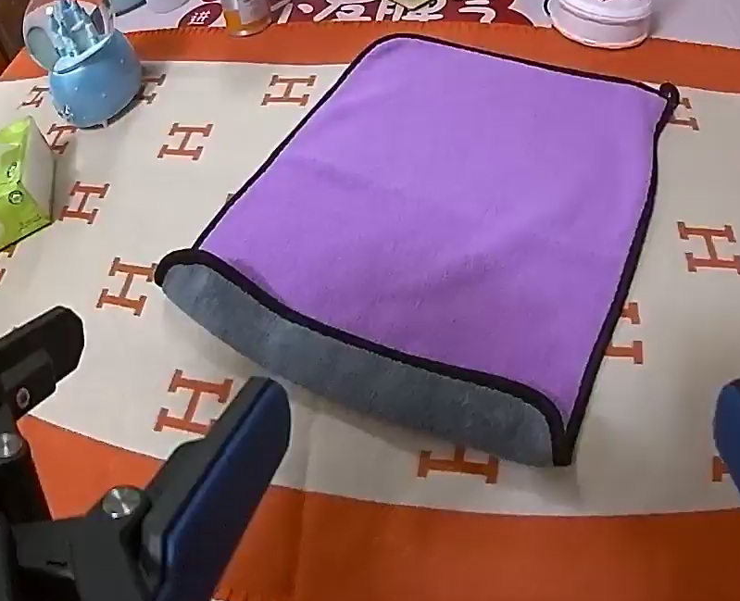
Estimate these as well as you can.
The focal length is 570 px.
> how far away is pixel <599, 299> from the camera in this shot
Around 0.345 metres.
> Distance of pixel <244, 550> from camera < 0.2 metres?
No.
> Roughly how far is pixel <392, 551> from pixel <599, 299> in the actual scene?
Estimated: 0.203 metres.
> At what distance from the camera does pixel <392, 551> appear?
0.296 metres.
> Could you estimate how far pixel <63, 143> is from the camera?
I'd say 0.514 metres.
